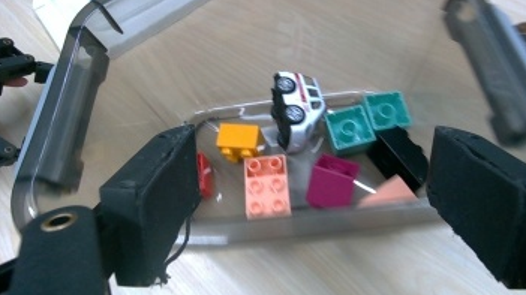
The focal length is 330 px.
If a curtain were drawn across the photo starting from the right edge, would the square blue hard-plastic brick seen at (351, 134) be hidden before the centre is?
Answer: Yes
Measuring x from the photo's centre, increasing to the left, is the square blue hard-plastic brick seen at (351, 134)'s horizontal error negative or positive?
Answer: Negative
